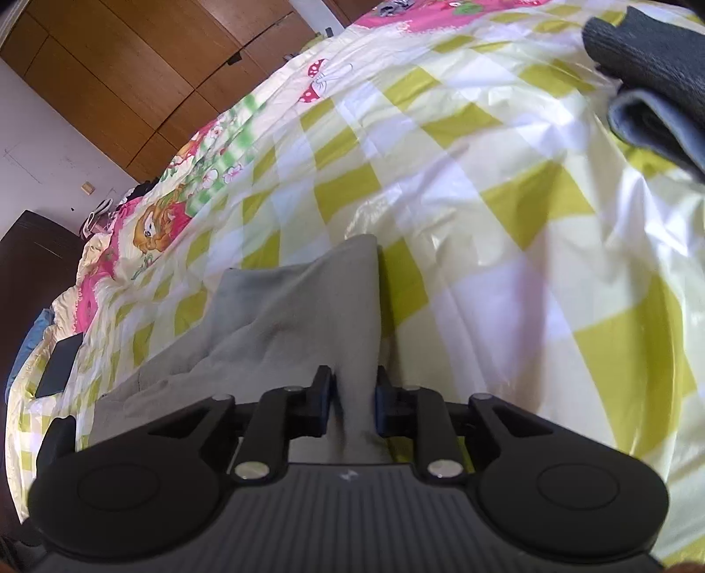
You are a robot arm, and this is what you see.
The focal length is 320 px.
Measured from the camera, the farther of point (202, 186) and point (131, 155) is point (131, 155).
The actual distance between point (202, 186) and point (131, 155) is close to 209 cm.
The depth of point (562, 354) is 10 cm.
Seen from the camera, point (230, 210) lies further off than point (517, 186) by about 25 cm.
As the crow flies, point (187, 161) to point (230, 210) is 70 cm.
Comparing point (187, 161) with point (485, 106), the nearer to the camera is point (485, 106).
